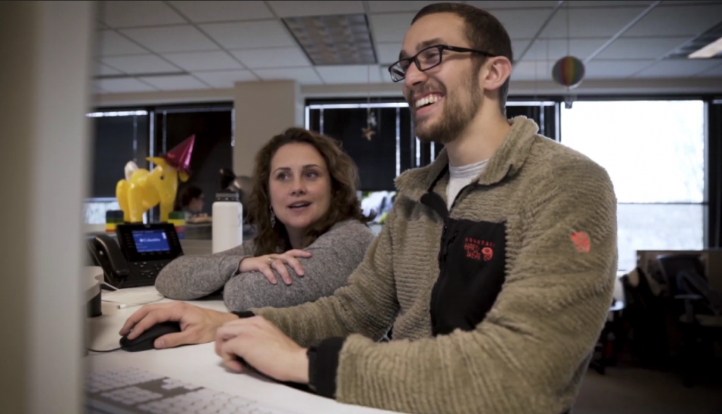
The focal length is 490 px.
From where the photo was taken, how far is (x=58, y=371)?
0.23m

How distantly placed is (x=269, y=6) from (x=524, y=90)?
10.9 feet

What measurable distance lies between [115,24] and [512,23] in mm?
4197

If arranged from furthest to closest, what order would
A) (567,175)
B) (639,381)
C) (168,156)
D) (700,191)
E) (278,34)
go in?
(700,191), (278,34), (639,381), (168,156), (567,175)

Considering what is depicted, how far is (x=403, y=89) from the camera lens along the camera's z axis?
3.66 ft

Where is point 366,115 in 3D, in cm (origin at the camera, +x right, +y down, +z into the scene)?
(7, -121, 646)

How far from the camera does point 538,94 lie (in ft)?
19.3

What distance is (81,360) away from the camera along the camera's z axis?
0.76 feet

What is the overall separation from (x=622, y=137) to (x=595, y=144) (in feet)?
1.32

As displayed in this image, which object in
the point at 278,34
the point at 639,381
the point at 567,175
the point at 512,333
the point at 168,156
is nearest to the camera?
the point at 512,333

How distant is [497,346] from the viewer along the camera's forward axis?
2.04 ft

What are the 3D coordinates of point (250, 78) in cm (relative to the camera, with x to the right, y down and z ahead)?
(-131, -152, 582)

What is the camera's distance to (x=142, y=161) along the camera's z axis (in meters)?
6.72

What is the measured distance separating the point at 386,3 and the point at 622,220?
4.02 m

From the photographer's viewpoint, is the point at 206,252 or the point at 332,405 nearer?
the point at 332,405

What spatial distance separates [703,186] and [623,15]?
2979 mm

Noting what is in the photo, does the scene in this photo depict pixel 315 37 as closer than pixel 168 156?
No

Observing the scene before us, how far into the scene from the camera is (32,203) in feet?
0.74

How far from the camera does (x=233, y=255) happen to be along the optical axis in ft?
4.84

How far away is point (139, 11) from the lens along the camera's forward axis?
385cm

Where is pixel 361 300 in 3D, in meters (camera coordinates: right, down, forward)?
(0.00, 0.21, 1.09)

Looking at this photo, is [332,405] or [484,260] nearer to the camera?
[332,405]

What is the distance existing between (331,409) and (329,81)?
5.59 meters
